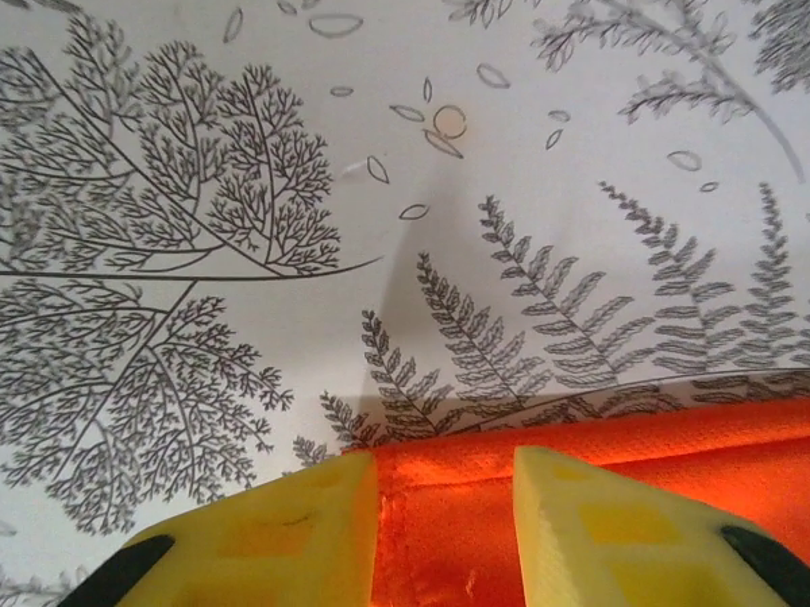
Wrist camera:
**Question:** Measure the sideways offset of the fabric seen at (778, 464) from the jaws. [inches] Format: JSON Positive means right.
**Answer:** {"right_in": 3}

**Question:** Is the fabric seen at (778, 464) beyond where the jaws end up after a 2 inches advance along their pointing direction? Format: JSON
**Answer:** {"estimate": false}

